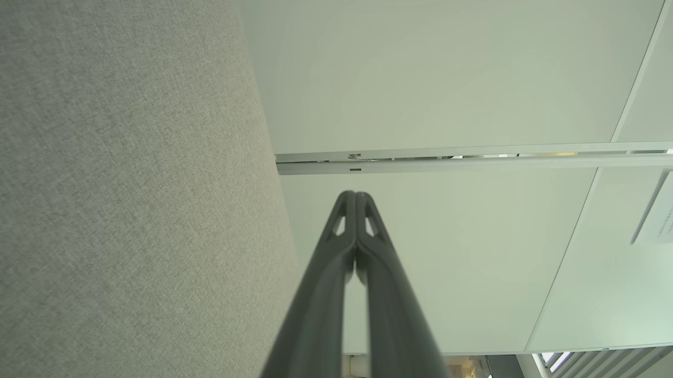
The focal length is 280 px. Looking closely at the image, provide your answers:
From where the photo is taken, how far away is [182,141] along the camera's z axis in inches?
8.99

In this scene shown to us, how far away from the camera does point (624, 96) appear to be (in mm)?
649

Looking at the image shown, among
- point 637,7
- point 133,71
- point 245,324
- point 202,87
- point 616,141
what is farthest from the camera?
point 616,141

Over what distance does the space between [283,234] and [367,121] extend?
0.42 meters

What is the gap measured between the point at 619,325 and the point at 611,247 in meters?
0.52

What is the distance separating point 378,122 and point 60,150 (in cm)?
69.8

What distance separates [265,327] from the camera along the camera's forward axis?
0.39m

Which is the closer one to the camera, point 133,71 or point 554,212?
point 133,71

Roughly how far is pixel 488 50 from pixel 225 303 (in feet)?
2.43

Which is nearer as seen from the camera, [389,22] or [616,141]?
[389,22]

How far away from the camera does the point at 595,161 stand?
0.75 metres

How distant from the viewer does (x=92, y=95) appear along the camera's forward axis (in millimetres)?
154

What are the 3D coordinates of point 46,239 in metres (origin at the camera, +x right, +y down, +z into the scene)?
(-0.142, 0.025, 0.133)

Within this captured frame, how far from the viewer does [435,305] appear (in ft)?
3.76

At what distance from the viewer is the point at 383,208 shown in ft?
2.99

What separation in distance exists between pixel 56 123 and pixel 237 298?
238mm

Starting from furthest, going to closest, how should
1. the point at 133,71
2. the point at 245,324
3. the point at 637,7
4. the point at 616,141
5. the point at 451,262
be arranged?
the point at 451,262
the point at 616,141
the point at 637,7
the point at 245,324
the point at 133,71

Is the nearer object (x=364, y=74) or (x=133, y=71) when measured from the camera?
(x=133, y=71)

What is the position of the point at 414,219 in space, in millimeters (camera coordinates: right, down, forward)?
(264, 102, 929)

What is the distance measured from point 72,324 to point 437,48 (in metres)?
0.75

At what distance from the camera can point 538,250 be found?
3.146 feet

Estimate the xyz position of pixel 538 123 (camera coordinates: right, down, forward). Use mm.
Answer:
(543, -177, 709)

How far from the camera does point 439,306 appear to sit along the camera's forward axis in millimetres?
1149
